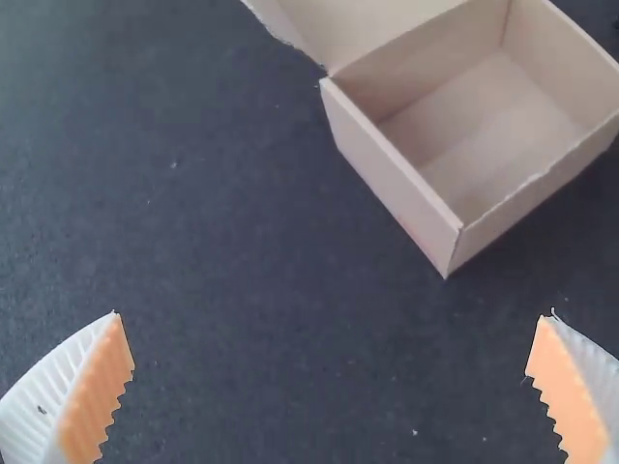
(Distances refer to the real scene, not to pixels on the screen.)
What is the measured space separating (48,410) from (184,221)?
30.7 centimetres

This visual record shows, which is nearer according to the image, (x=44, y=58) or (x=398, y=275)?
(x=398, y=275)

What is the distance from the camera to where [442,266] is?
0.333 m

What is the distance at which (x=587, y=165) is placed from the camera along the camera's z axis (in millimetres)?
358

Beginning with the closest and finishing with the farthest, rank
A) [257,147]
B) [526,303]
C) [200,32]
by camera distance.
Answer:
[526,303], [257,147], [200,32]

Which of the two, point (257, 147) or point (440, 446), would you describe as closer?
point (440, 446)

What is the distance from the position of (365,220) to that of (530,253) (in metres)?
0.118

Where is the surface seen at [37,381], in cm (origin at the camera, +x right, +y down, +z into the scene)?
(-6.3, 3.0, 9.4)

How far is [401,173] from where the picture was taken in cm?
28.5

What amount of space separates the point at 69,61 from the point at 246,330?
35.3 centimetres

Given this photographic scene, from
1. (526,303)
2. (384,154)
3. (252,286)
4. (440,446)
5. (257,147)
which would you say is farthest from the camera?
(257,147)

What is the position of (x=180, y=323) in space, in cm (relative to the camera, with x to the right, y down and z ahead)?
(-10.7, 5.7, 35.8)

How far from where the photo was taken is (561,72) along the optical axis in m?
0.349

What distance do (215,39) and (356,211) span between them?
0.713 feet

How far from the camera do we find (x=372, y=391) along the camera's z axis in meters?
0.329

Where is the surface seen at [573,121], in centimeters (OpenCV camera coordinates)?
(18.9, -9.5, 37.3)

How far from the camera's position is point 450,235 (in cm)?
27.9

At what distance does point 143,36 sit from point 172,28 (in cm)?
3.2

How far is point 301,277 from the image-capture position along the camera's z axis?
0.360 meters

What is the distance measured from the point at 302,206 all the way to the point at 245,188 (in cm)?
4.6

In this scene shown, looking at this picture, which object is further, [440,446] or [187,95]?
[187,95]

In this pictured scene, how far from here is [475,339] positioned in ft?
1.089

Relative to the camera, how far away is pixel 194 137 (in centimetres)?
40.8
